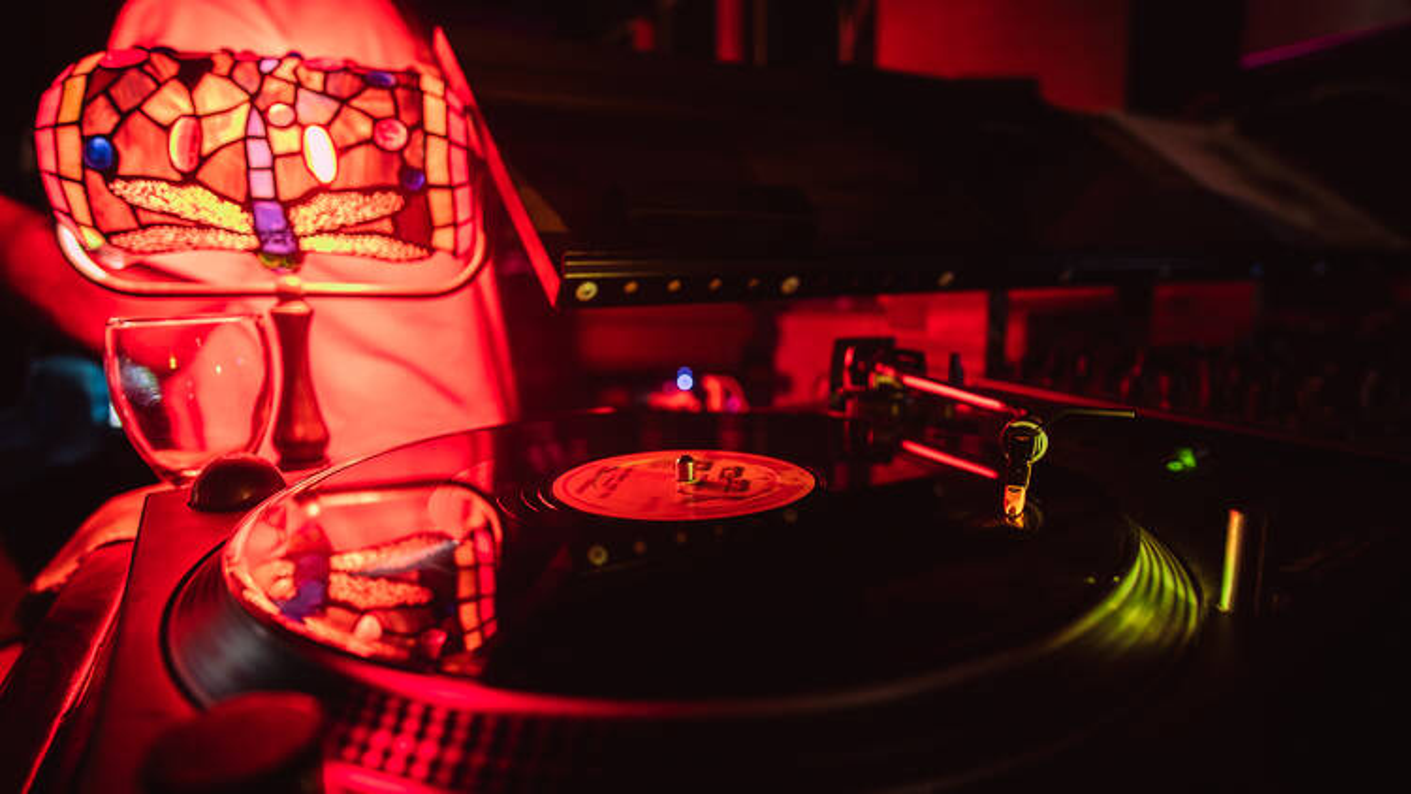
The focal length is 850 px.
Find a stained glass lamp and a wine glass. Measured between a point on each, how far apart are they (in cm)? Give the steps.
Stained glass lamp: at (266, 189), depth ~ 42.3 cm
Wine glass: at (189, 388), depth ~ 40.6 cm
Offset across the image ~ 10.3 cm
Depth offset = 42.3 - 40.6 = 1.7 cm
Distance = sqrt(offset across the image**2 + depth offset**2) = sqrt(10.3**2 + 1.7**2) = 10.4 cm
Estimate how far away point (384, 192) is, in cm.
45.1
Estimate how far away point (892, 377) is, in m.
0.478
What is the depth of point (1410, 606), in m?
0.280
